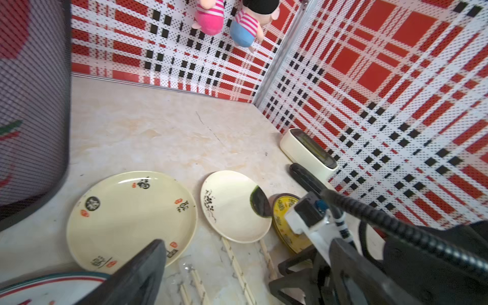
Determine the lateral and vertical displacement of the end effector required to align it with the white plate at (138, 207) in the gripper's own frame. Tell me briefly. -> It's 0.162 m to the left and 0.097 m down.
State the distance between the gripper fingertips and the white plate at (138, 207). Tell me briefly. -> Close to 0.230 m.
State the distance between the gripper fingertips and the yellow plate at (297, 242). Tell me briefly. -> Close to 0.303 m.
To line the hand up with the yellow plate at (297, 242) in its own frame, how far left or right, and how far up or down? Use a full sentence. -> Move the gripper 0.104 m to the right and 0.227 m down.
